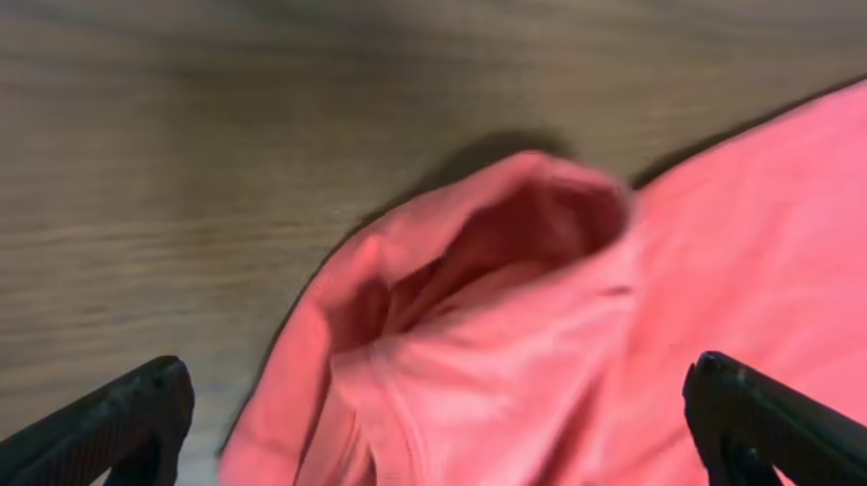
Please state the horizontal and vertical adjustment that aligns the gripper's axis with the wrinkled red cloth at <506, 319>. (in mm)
It's 24 millimeters right and 47 millimeters down.
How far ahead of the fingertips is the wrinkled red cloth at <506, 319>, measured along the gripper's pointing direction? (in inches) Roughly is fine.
3 inches ahead.
